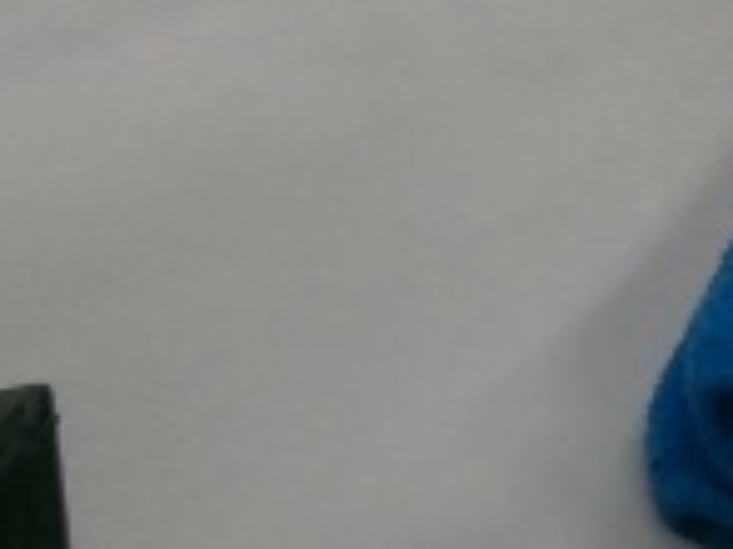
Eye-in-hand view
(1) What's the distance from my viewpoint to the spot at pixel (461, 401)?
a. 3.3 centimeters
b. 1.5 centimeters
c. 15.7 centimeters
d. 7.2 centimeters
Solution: c
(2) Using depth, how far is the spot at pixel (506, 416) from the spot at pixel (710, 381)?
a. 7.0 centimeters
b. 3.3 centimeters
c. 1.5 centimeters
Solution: b
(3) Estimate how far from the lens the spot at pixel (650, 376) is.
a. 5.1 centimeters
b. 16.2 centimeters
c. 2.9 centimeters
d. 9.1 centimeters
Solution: b
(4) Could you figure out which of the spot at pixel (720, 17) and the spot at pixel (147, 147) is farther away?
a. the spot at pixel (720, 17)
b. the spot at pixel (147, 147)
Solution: a
